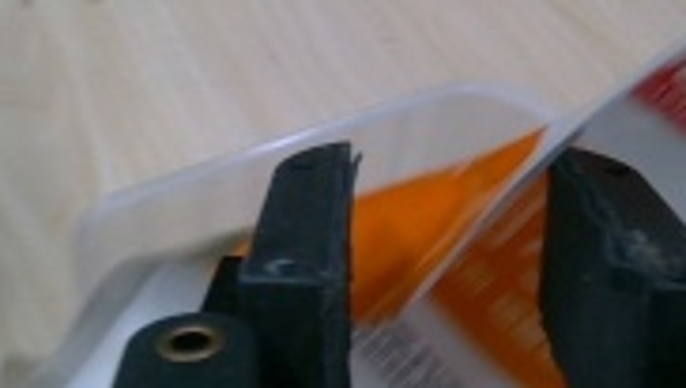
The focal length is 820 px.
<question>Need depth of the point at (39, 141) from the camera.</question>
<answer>0.301 m</answer>
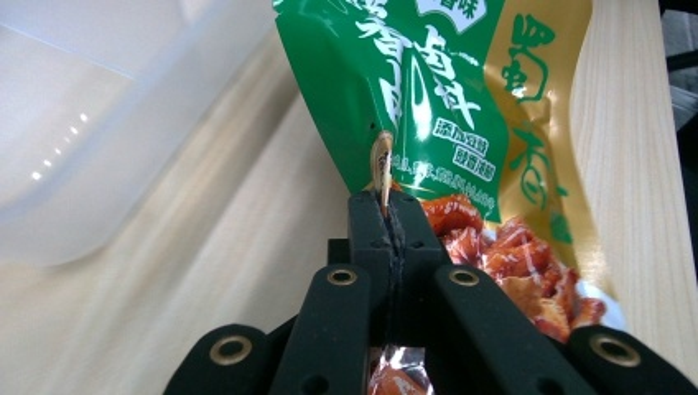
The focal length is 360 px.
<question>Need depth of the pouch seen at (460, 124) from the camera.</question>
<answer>0.125 m</answer>
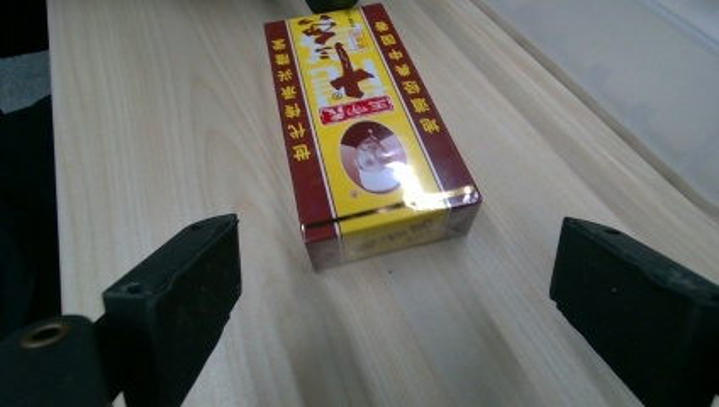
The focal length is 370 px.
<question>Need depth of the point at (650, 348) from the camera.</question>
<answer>0.067 m</answer>
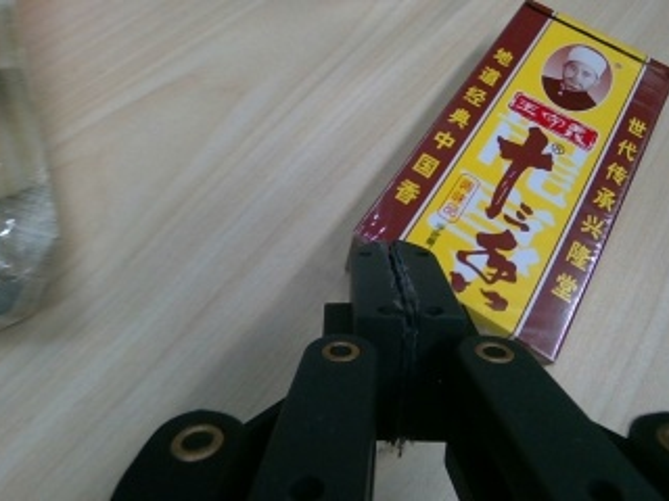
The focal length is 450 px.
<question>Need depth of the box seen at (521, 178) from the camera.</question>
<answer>0.136 m</answer>
